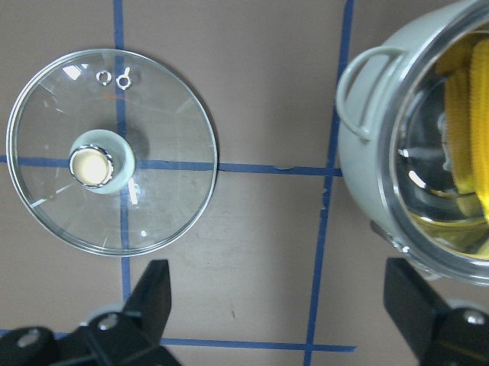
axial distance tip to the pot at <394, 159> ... 0.130 metres.
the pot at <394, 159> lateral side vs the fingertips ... Right.
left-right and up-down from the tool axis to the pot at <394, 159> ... Right by 0.097 metres, up by 0.030 metres.
